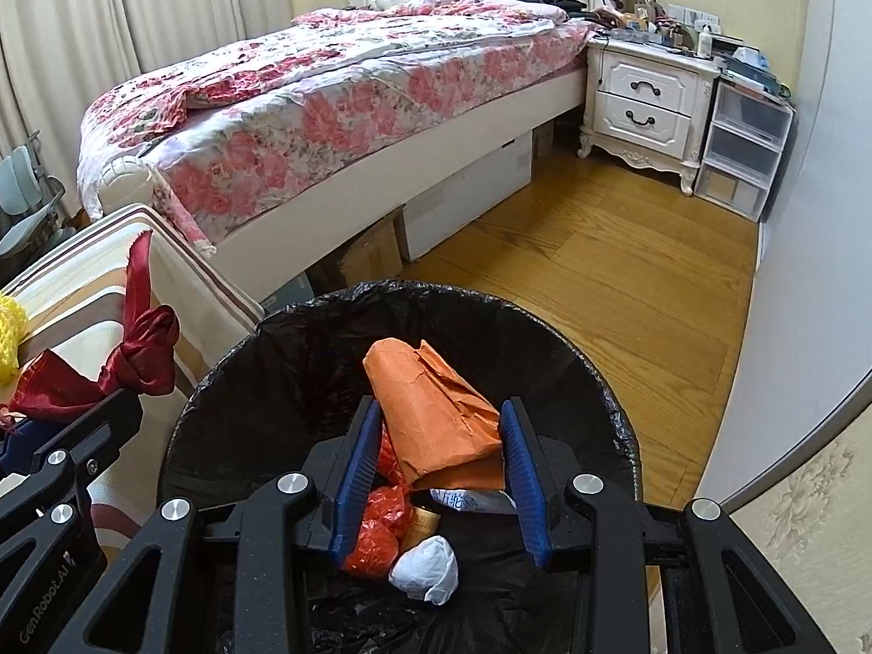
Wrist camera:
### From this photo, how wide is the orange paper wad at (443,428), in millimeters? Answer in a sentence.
The breadth of the orange paper wad at (443,428) is about 29 mm.

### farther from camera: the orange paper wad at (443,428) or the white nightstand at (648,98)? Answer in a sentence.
Checking the orange paper wad at (443,428) against the white nightstand at (648,98), the farther from the camera turns out to be the white nightstand.

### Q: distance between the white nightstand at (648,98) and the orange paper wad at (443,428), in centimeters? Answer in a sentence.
The distance separating the white nightstand at (648,98) and the orange paper wad at (443,428) is roughly 161.1 cm.

